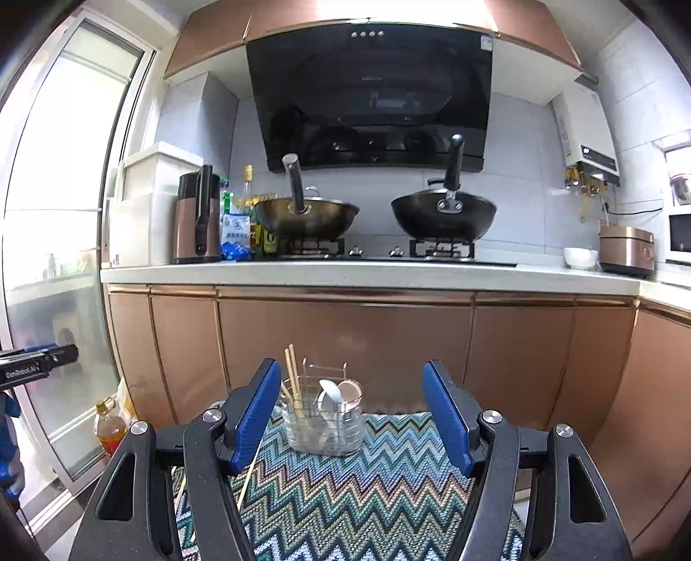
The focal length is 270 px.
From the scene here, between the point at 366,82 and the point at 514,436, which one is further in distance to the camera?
the point at 366,82

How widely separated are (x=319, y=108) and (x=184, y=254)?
0.60 metres

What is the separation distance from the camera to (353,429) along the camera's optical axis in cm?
41.7

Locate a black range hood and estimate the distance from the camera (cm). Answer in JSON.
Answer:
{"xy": [372, 95], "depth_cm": 66.7}

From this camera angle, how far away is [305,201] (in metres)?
0.64

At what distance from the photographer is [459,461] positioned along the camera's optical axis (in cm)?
6.8

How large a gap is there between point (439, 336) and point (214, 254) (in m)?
0.61

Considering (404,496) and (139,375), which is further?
(139,375)

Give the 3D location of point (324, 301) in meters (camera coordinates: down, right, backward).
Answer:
(0.016, -0.054, -0.533)

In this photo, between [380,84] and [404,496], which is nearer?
[404,496]

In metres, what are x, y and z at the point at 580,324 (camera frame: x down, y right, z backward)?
(0.075, 0.567, -0.477)

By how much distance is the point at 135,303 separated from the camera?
60.8 cm

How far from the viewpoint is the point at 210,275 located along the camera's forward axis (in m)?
0.55

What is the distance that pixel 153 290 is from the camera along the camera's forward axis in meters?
0.59

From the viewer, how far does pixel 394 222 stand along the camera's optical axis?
3.463 feet

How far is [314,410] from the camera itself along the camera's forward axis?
41.1cm

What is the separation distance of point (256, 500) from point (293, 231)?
2.225 ft

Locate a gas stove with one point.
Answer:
[376, 250]

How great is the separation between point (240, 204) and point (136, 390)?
78.2 cm

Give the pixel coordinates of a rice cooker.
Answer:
(626, 250)
